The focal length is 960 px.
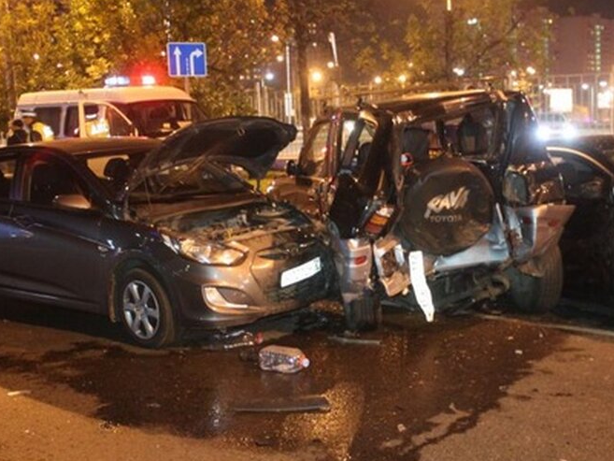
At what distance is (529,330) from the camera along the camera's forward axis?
24.1 ft

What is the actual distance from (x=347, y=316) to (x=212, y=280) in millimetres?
1086

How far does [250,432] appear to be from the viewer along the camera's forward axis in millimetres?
5407

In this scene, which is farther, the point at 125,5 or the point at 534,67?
the point at 534,67

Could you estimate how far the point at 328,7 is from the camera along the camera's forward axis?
2543 centimetres

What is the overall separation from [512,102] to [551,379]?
7.57ft

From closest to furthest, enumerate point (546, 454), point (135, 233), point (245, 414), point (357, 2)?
point (546, 454), point (245, 414), point (135, 233), point (357, 2)

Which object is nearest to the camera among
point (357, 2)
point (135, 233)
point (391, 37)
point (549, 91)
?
point (135, 233)

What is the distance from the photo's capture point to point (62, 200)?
7.61 metres

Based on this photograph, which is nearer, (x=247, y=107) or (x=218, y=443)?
(x=218, y=443)

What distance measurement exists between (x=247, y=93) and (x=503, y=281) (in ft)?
57.0

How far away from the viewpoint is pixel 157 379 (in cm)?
653

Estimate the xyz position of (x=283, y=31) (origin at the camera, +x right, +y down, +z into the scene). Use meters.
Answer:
(-0.59, -5.08, 24.50)

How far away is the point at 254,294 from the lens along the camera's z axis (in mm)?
6914

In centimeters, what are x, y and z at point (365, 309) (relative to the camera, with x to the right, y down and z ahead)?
(44, 59, 718)

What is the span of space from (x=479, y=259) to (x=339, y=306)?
1615 mm

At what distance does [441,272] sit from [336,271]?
793 millimetres

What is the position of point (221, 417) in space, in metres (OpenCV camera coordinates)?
(-0.50, 1.10, 5.69)

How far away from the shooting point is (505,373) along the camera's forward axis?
20.6 ft

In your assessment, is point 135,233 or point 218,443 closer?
point 218,443

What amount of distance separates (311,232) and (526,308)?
1.93 meters

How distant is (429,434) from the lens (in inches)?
205

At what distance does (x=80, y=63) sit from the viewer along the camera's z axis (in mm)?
22772
